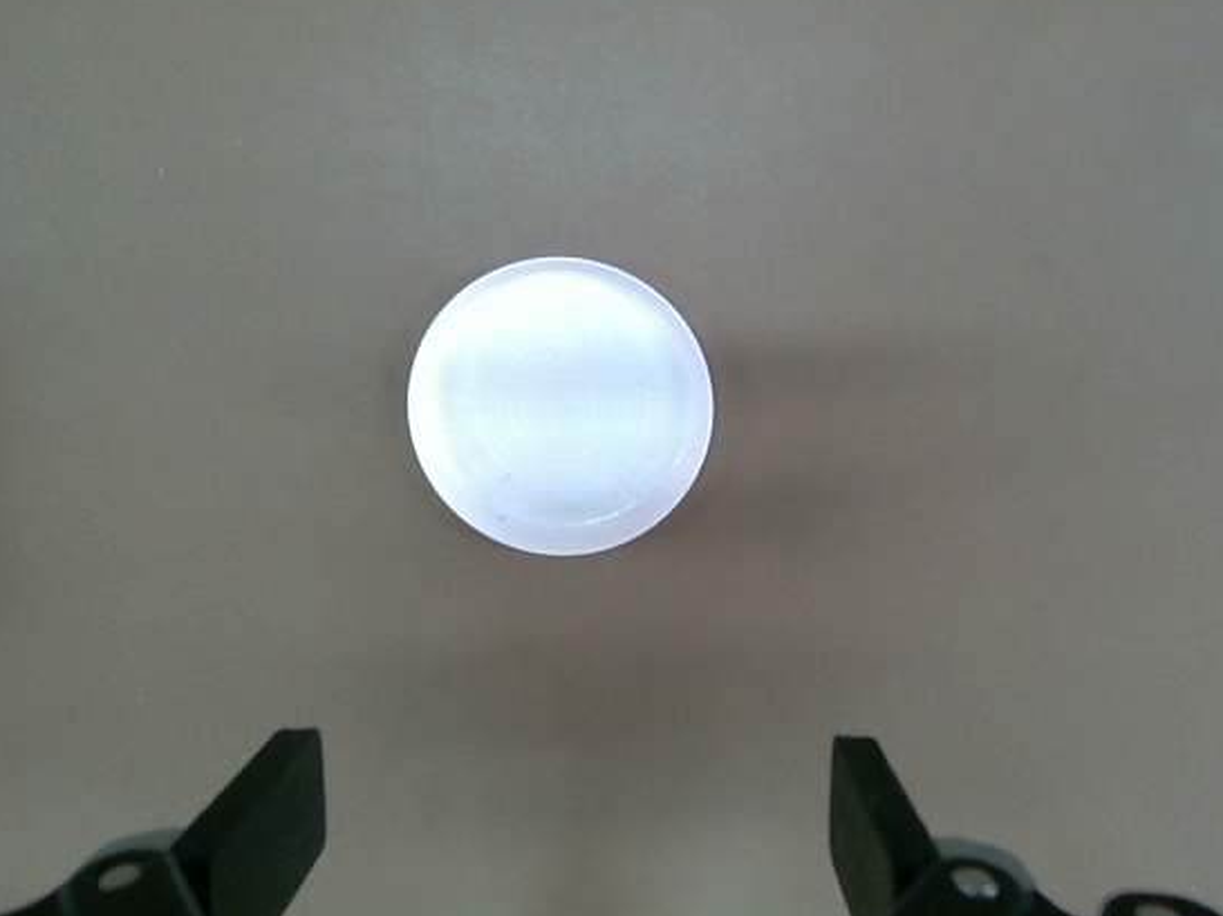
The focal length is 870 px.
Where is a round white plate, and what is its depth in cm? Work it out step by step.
Location: (558, 390)
Opposite edges: (408, 406), (713, 406)
Span in pixels = 713 - 408 = 305 px
True span ≈ 18.6 cm
Distance = focal length * true span / span in pixels = 870 * 18.6 / 305 = 53.1 cm
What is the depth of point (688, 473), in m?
0.54
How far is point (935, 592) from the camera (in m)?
0.58
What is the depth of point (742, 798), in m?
0.61
